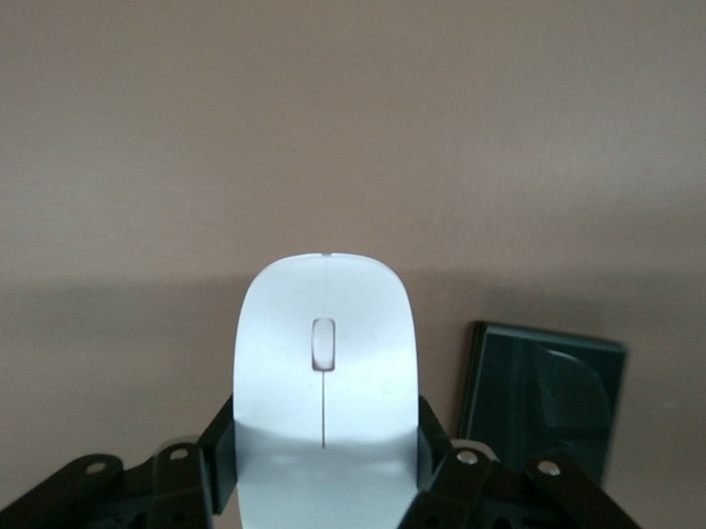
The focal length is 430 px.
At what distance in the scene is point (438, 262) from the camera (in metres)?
0.217

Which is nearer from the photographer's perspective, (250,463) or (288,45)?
(250,463)

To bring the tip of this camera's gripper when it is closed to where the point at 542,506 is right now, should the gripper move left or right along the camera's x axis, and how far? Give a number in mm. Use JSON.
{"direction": "right", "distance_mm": 56}

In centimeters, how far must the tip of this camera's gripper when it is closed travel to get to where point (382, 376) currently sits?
4.9

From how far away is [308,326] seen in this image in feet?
0.431

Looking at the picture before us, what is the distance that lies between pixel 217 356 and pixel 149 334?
3.7cm

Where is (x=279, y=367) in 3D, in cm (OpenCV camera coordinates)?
(-2.3, 3.0, 12.9)

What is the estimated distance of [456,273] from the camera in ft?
0.713

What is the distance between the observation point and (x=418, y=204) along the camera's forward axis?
216 millimetres

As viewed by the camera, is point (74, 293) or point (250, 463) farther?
point (74, 293)

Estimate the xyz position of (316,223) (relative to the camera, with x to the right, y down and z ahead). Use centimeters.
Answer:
(-2.0, -2.3, 21.6)

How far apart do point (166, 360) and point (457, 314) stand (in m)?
0.152

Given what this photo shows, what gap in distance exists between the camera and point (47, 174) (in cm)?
21.5

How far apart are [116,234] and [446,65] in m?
0.187

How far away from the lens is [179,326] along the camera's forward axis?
21.9 cm

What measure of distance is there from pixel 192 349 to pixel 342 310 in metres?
0.121

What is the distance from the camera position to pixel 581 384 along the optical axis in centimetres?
20.8

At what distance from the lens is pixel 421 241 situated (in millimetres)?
216

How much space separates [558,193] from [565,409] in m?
0.108

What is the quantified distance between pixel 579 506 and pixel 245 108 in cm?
20.8

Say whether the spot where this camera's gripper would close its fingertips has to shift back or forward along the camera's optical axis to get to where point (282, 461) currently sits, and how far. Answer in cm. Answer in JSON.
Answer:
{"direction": "back", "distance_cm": 3.8}

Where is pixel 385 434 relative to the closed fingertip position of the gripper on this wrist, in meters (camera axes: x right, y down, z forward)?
(0.019, -0.013, -0.037)

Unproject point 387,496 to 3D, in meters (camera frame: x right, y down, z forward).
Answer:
(0.009, 0.068, 0.127)

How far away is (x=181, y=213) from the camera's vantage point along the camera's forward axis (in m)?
0.216

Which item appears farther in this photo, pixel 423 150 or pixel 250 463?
pixel 423 150
